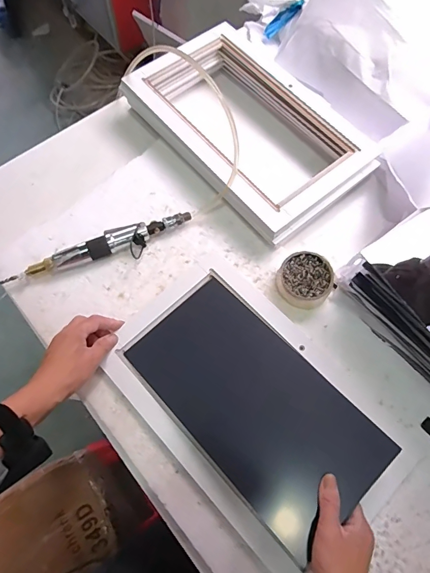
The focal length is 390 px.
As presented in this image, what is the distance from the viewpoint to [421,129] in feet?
2.29

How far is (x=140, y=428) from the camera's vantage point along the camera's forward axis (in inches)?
21.86

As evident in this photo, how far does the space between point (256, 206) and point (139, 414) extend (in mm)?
369

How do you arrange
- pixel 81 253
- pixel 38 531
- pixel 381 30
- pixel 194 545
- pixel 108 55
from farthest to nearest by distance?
pixel 108 55
pixel 38 531
pixel 381 30
pixel 81 253
pixel 194 545

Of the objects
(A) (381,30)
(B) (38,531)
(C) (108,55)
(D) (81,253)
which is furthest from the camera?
(C) (108,55)

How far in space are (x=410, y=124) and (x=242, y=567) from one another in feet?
2.48

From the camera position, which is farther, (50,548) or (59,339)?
(50,548)

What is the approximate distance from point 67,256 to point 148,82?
0.37 meters

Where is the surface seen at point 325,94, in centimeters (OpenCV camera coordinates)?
(21.9, -38.1, 77.1)

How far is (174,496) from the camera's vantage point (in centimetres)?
52.9

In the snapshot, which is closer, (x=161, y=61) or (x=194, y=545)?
(x=194, y=545)

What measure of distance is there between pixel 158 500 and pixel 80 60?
6.783ft

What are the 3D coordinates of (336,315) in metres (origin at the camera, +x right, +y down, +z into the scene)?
(0.196, 0.047, 0.627)

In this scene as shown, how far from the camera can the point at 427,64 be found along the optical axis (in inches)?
27.71

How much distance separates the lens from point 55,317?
61.3 cm

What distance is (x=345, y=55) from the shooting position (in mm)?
719

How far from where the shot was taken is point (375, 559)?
505mm

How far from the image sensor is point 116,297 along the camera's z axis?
2.053ft

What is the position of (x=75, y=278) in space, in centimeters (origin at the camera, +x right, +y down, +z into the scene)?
(-22.8, -1.4, 63.8)

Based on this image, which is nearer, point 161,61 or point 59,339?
point 59,339

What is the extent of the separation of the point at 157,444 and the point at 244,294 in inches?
10.21

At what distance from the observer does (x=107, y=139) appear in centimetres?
75.2

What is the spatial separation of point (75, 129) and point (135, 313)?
1.372 feet
